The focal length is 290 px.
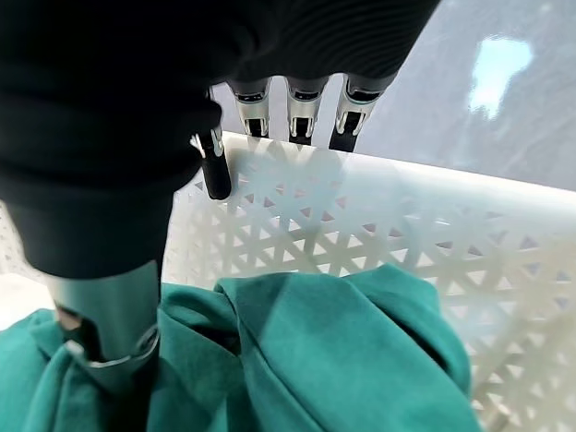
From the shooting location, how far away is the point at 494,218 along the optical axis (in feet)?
0.338

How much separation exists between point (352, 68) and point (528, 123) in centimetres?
40.2

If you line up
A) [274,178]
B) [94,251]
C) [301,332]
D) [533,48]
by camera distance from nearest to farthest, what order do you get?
[94,251] → [301,332] → [274,178] → [533,48]

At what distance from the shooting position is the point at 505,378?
4.47 inches

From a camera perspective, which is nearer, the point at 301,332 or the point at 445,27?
the point at 301,332

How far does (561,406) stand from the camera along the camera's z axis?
0.104m

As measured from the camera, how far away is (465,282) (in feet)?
0.351

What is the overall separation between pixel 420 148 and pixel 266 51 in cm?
38.8

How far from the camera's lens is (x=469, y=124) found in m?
0.383

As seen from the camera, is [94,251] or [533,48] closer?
[94,251]

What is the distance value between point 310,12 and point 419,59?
38.1 centimetres

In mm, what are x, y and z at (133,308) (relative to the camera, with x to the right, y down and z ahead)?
(-32, 19, 59)

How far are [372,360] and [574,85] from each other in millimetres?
444

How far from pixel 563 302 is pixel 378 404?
0.079m

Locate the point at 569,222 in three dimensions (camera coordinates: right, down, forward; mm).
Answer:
(93, 2, 100)

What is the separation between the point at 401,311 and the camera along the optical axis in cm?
8.8

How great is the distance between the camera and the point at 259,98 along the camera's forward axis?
111 mm

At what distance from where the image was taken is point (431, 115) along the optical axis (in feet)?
1.278

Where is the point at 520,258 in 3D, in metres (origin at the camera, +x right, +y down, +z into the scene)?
(0.079, 0.014, 0.102)

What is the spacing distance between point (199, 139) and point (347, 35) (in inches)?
3.16

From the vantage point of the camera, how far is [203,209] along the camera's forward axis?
16.3 centimetres

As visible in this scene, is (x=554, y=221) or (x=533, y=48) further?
(x=533, y=48)

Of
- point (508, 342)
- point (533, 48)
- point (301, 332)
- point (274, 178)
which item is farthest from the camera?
point (533, 48)
